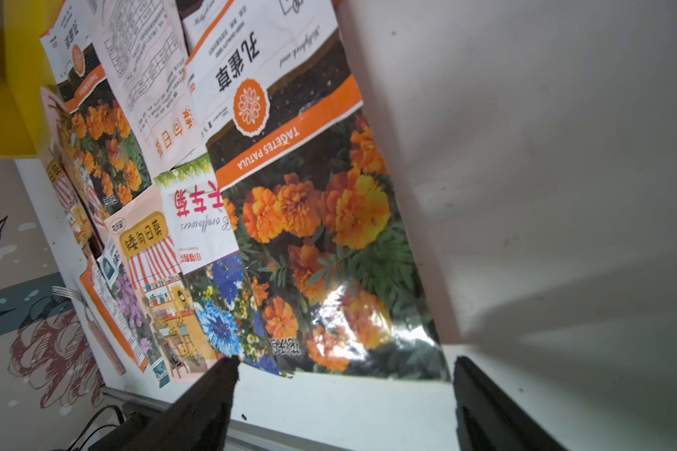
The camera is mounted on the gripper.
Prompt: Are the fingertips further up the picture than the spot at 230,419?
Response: Yes.

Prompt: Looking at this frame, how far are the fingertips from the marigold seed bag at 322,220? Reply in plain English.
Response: About 5.7 centimeters from the marigold seed bag at 322,220.

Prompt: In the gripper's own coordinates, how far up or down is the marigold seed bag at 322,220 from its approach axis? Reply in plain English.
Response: For the arm to point straight at the marigold seed bag at 322,220, its up/down shift in the gripper's frame is 3.8 centimeters up.

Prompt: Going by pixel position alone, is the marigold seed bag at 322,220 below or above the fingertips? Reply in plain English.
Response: The marigold seed bag at 322,220 appears above the fingertips in the shot.

